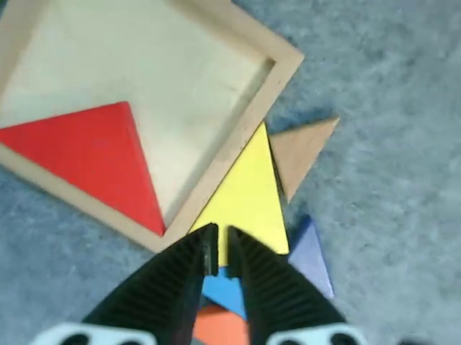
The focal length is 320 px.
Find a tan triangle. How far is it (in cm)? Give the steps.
Position in the image: (299, 147)
Endpoints: (273, 134), (315, 160)
Apparent span = √((315 - 273)² + (160 - 134)²) = 49 px
True span ≈ 2.4 cm
Depth = focal length × true span / apparent span = 320 × 2.4 / 49 = 15.7 cm
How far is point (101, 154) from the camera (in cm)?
15.5
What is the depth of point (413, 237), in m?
0.174
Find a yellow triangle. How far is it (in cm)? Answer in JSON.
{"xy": [245, 202], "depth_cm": 16.2}
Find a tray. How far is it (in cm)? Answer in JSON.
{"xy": [281, 68], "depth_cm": 14.8}
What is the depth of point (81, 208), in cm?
16.3
